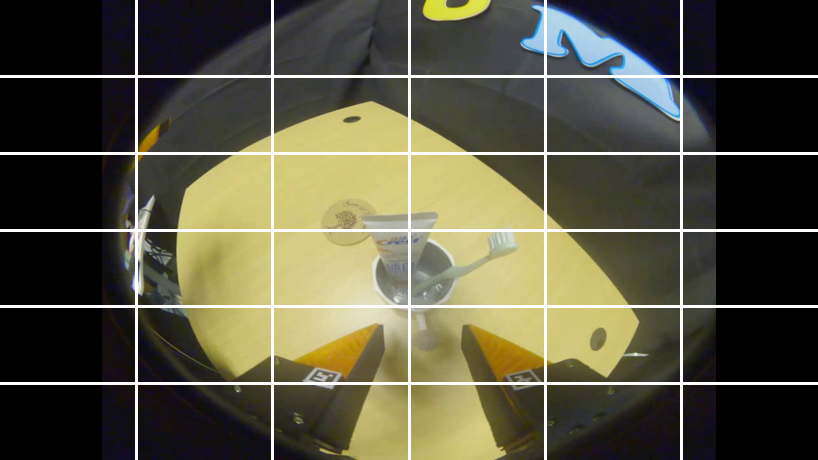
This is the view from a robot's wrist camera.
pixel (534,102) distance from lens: 0.296 m
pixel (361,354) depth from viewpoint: 0.094 m
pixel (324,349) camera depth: 0.093 m
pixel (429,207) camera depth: 0.364 m
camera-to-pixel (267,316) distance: 0.225 m
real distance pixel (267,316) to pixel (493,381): 0.306 m
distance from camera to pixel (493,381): 0.062 m
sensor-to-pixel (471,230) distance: 0.345 m
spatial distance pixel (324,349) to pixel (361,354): 0.023 m
